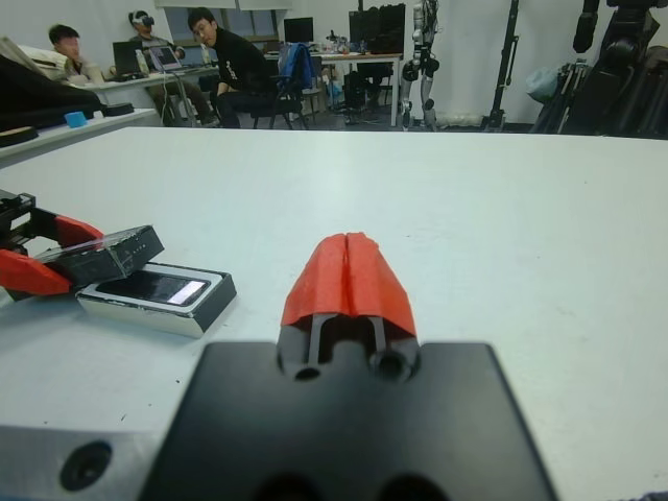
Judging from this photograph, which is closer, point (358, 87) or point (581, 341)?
point (581, 341)

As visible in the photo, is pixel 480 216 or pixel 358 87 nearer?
pixel 480 216

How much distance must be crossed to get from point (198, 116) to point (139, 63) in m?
0.749

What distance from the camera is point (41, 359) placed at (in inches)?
8.15

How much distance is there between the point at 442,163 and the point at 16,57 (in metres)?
1.478

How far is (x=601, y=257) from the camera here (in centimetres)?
27.2

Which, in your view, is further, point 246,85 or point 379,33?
point 379,33

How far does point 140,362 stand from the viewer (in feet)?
0.661

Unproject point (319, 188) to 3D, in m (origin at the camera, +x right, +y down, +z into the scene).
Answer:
(-0.033, -0.113, 0.432)

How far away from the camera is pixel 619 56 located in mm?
1453

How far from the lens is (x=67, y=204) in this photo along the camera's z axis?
1.434 feet

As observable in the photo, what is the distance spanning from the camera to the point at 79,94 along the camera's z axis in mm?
1118

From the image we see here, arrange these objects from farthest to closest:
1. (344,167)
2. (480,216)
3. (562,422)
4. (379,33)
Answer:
(379,33) > (344,167) > (480,216) > (562,422)

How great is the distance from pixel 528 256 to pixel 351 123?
12.373ft

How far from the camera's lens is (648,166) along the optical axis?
443mm

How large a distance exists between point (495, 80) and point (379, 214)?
3549 mm

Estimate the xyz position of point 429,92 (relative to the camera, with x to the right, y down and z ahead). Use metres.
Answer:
(0.857, -1.783, 3.115)

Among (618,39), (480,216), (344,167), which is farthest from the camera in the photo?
(618,39)

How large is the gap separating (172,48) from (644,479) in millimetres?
4204

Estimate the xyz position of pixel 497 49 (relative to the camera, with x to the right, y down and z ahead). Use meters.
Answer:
(1.453, -2.091, 2.921)

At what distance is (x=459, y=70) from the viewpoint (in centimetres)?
314.8

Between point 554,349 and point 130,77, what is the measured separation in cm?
382.9

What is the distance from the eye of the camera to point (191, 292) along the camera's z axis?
22.4 cm
